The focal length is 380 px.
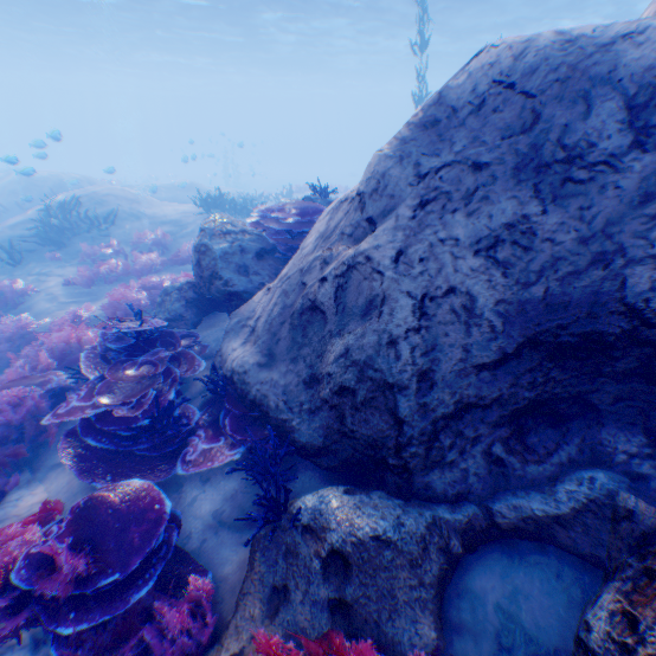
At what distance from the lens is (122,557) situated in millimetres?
3263

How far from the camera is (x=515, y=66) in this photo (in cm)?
376

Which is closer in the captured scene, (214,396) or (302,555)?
(302,555)

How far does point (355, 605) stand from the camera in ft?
9.96

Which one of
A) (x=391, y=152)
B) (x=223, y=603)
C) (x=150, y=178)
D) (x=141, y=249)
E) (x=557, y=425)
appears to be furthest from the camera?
(x=150, y=178)

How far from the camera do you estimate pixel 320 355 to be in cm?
417

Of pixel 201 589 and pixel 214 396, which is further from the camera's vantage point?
pixel 214 396

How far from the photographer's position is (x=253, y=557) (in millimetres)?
3543

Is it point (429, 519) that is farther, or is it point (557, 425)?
point (557, 425)

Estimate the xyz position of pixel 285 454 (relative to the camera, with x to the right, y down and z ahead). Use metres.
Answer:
(-0.49, 1.48, 4.50)

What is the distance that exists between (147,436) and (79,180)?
22.8 m

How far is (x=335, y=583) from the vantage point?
312 centimetres

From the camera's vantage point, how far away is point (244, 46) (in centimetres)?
3568

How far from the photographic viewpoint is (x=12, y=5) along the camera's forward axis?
988 inches

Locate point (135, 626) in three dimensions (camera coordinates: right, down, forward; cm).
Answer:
(-159, 248, 324)

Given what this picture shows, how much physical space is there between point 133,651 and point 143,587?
1.37 ft

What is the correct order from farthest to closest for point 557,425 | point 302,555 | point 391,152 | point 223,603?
point 391,152
point 557,425
point 223,603
point 302,555

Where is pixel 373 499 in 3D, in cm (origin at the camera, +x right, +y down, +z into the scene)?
(42, 157, 352)

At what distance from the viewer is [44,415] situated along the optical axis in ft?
19.2

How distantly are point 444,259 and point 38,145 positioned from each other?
791 inches

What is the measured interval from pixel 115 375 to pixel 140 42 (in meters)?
42.8

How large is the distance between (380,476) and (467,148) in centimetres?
347

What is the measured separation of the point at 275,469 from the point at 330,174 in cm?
5650
